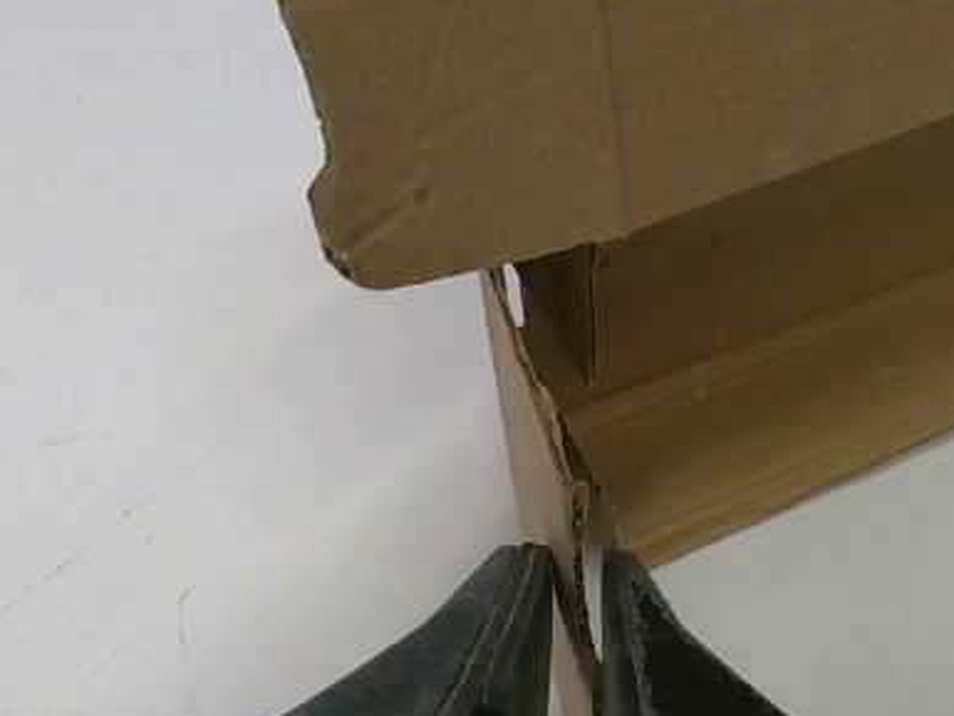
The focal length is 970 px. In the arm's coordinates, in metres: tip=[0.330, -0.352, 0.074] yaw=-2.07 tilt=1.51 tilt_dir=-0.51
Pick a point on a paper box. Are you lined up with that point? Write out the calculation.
Paper box: pixel (863, 75)
Going straight down, the gripper lands at: (573, 560)
Error right in the image ≈ 0.041 m
Error up in the image ≈ 0.063 m
Image right, in the arm's axes = (cos(yaw), sin(yaw)) = (cos(-2.07), sin(-2.07)) = (-0.479, -0.878)
Image up, in the arm's axes = (-sin(yaw), cos(yaw)) = (0.878, -0.479)
Move = error right × image right + error up × image up = 0.041 × (-0.479, -0.878) + 0.063 × (0.878, -0.479) = (0.036, -0.066) m
New position = tip + move = (0.330, -0.352) + (0.036, -0.066) = (0.366, -0.418) m
Length of the move = √(0.036² + (-0.066)²) = 0.075 m
Lined up (within 0.02 m)? 0.075 ≥ 0.02, so no
